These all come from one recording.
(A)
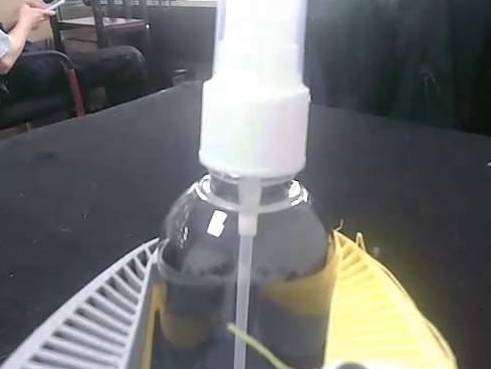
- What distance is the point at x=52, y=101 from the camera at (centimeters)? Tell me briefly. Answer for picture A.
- Maybe 214.7 cm.
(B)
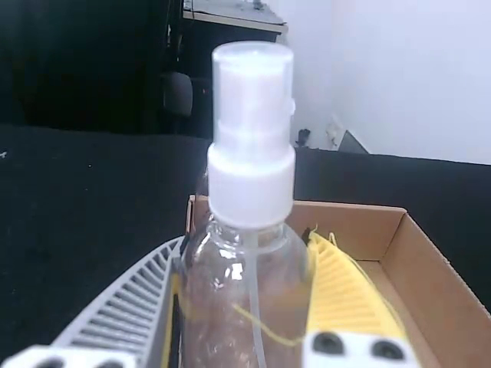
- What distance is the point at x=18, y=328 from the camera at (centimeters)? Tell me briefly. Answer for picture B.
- Roughly 19.7 cm from the viewpoint.
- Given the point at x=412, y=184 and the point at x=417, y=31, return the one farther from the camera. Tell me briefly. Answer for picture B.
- That would be the point at x=417, y=31.
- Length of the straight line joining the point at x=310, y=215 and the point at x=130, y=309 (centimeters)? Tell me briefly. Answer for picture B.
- Close to 17.3 cm.
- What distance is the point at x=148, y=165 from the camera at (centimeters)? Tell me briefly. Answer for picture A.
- Maybe 36.6 cm.
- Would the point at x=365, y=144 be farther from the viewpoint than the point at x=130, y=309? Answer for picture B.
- Yes.
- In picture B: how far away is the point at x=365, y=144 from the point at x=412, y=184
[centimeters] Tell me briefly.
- roughly 83.6 cm
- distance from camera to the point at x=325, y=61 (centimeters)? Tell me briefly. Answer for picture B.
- Roughly 137.7 cm from the viewpoint.
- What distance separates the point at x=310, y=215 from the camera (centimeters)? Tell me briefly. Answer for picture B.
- That's 24.3 cm.
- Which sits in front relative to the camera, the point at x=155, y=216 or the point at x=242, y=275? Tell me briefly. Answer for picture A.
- Closer: the point at x=242, y=275
